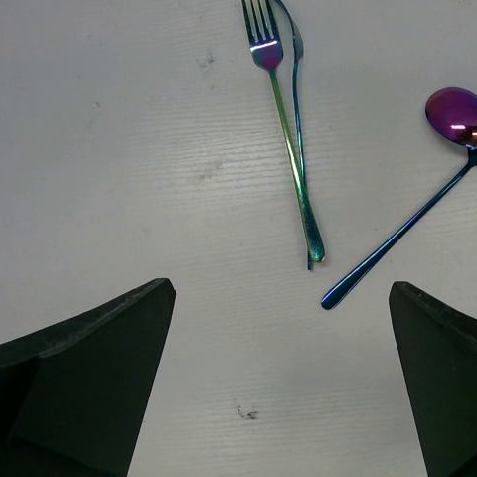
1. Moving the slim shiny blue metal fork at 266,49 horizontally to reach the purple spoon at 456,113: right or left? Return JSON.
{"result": "right"}
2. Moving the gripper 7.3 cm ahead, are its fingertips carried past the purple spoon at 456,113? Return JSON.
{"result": false}
